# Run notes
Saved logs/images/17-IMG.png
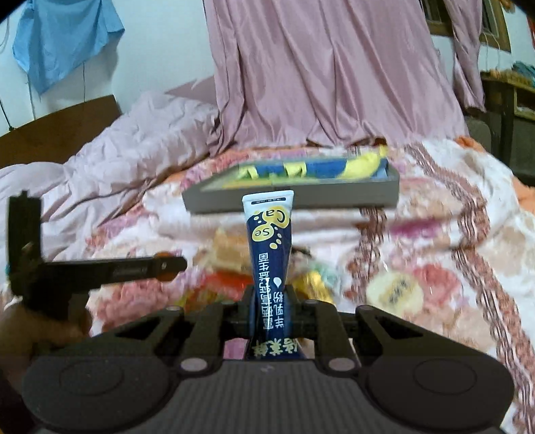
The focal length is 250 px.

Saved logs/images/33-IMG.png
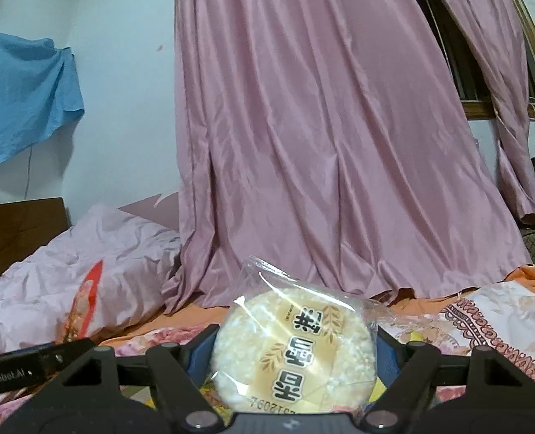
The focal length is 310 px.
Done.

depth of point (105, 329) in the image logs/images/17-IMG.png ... 0.286 m
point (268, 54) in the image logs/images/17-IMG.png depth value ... 0.971 m
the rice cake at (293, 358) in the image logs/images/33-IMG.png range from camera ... 0.107 m
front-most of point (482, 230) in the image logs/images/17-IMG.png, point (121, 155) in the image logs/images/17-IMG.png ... point (482, 230) in the image logs/images/17-IMG.png
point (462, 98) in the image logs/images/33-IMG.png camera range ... 1.055 m
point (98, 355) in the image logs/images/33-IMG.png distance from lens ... 0.075 m
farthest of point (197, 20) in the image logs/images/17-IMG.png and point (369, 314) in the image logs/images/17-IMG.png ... point (197, 20) in the image logs/images/17-IMG.png
